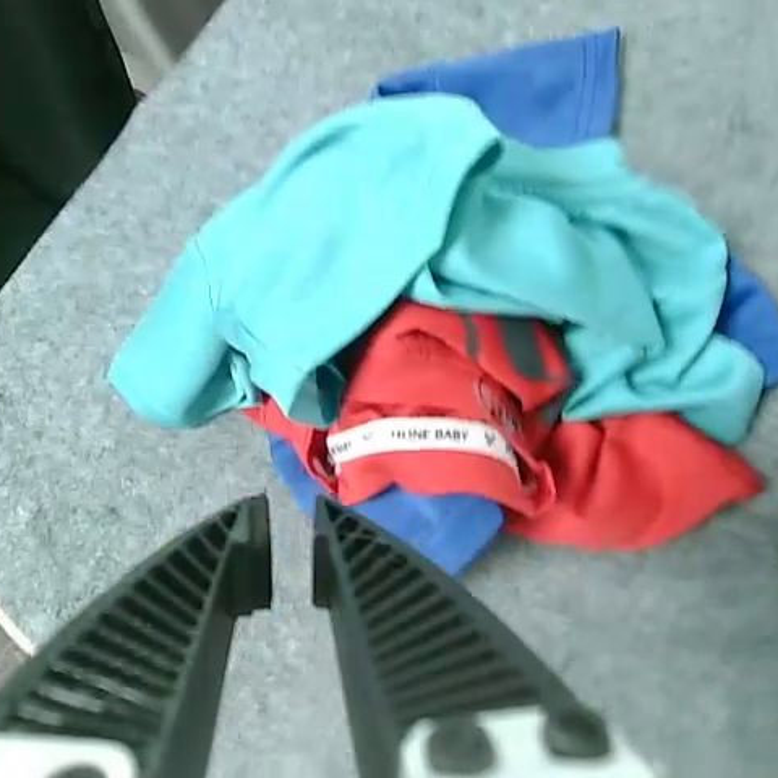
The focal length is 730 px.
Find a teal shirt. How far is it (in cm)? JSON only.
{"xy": [401, 198], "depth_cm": 24.2}
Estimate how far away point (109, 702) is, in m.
0.083
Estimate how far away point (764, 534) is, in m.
0.285
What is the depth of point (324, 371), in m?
0.258
